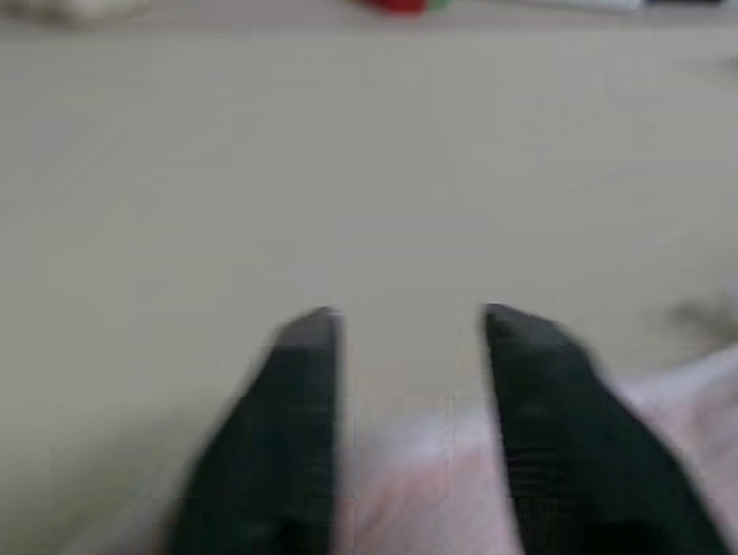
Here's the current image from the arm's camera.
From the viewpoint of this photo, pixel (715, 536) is 6 cm away.
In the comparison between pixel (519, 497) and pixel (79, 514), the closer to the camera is pixel (519, 497).
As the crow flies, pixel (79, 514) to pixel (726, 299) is 20 cm.
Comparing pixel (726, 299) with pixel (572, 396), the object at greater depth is pixel (726, 299).
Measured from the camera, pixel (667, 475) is 7 cm away.
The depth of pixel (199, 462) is 7 cm.
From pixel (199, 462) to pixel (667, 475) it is 5 cm.
